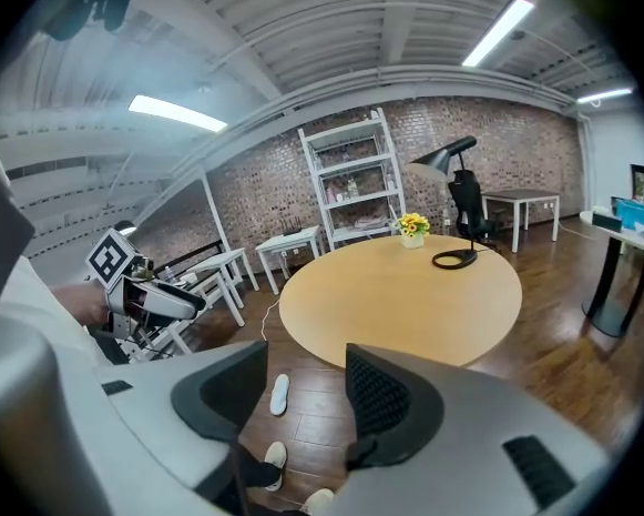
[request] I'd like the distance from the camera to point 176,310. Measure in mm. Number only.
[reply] 194
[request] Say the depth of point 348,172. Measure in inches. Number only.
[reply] 100.6
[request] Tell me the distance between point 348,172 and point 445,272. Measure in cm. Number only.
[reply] 242.9
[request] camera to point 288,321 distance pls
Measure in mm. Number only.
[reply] 596
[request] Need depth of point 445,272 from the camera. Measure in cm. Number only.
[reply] 60.6
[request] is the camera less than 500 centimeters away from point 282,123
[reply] Yes
